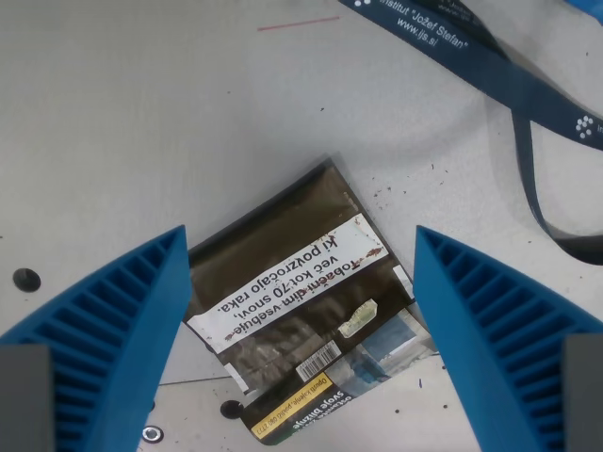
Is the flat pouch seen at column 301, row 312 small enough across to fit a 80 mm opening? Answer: no
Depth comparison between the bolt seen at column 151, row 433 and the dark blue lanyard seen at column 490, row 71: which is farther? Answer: the bolt
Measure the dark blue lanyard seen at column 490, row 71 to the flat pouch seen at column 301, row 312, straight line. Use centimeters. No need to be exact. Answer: 19 cm
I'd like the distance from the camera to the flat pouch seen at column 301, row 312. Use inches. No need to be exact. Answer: 15 in
